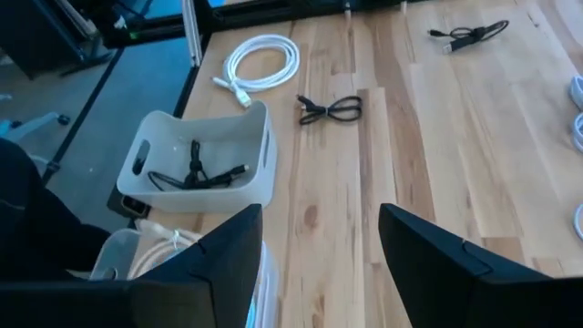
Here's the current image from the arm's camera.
how far is the white bin at <200, 159> away from the gripper tips
Roughly 15.8 in

